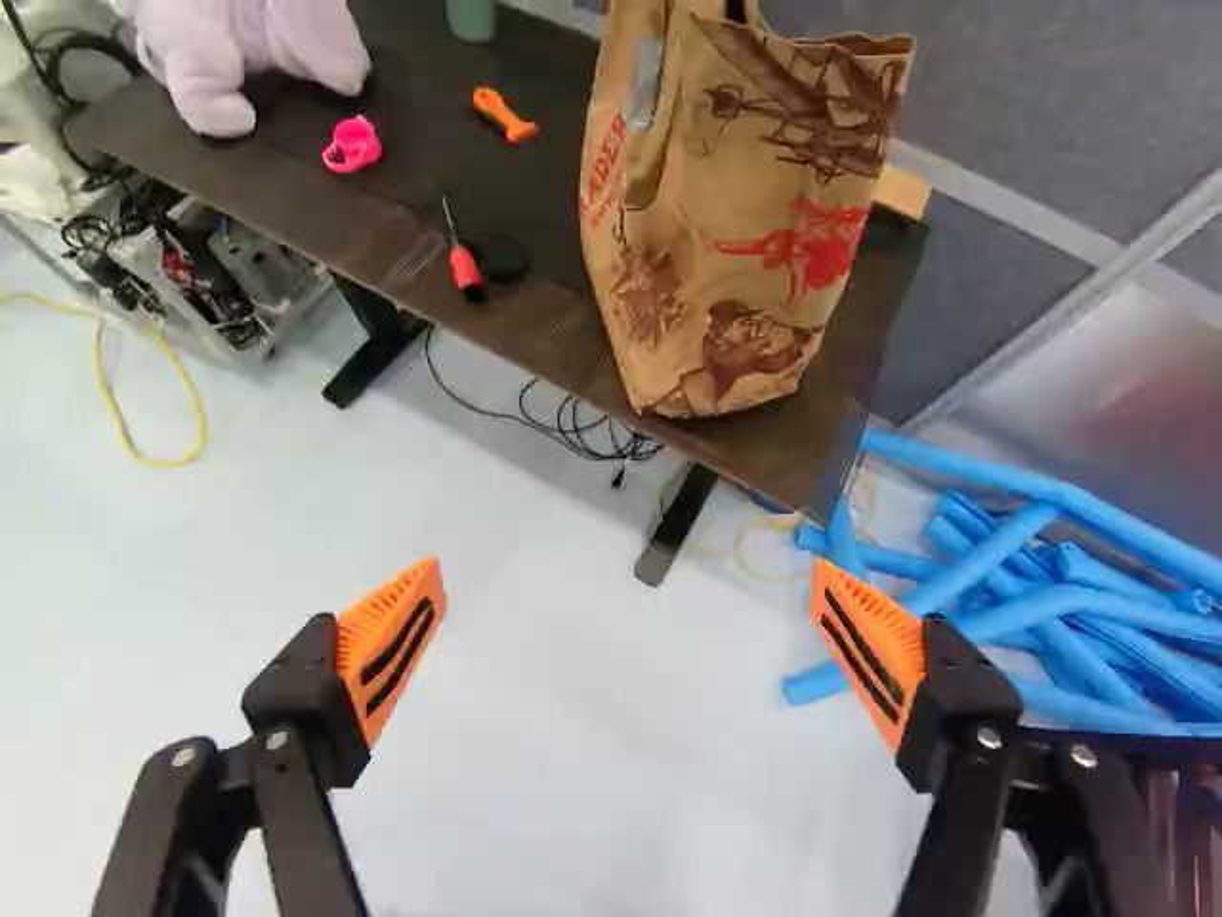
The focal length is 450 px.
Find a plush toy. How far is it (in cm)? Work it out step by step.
Location: (251, 58)
Edges: (147, 69), (369, 69)
Span in the image = 369 - 147 = 222 px
True span ≈ 27.5 cm
Distance = focal length * true span / span in the image = 450 * 27.5 / 222 = 55.7 cm
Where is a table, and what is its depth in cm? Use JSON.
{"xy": [841, 423], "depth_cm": 48.9}
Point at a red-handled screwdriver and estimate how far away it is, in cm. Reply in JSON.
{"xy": [463, 274], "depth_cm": 48.4}
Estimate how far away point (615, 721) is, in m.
0.92
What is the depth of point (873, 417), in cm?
113.5
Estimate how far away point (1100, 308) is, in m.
0.72
